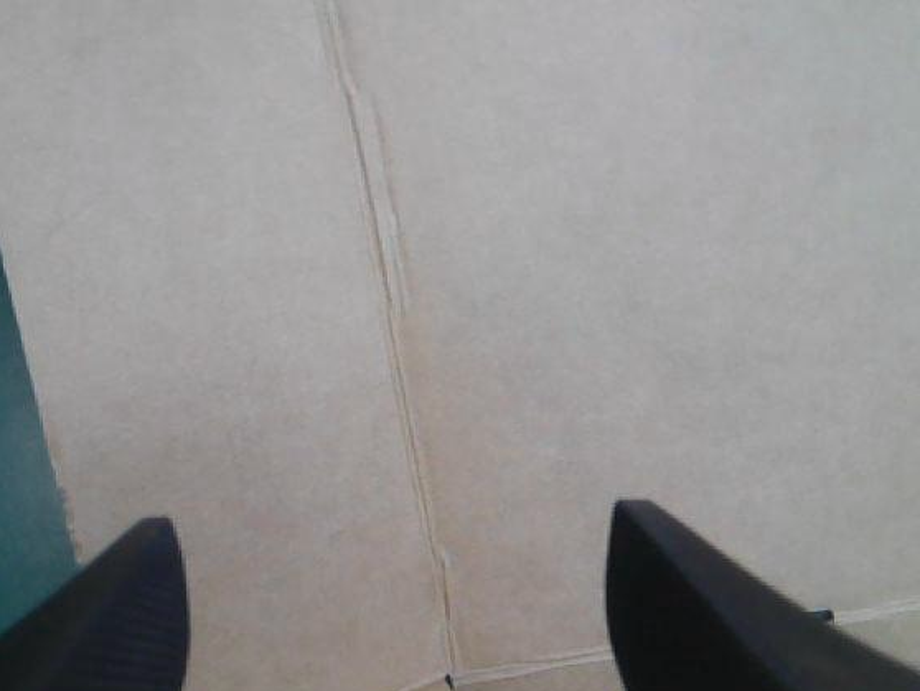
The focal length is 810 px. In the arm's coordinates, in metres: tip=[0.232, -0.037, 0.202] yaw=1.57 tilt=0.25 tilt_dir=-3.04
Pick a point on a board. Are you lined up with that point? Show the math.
Board: at (393, 314)
Going straight down, the gripper lands at: (402, 407)
Offset right in the picture: about -0.002 m
Offset up in the picture: about 0.029 m
Picture right, in the arm's axes = (cos(yaw), sin(yaw)) = (cos(1.57), sin(1.57)) = (0.001, 1.000)
Picture up, in the arm's axes = (-sin(yaw), cos(yaw)) = (-1.000, 0.001)
Move = offset right * picture right + offset up * picture up = -0.002 * (0.001, 1.000) + 0.029 * (-1.000, 0.001) = (-0.029, -0.002) m
Target = tip + move = (0.232, -0.037) + (-0.029, -0.002) = (0.203, -0.039) m
Distance to move = sqrt((-0.029)^2 + (-0.002)^2) = 0.029 m
Lined up (within 0.02 m)? 0.029 >= 0.02, so no
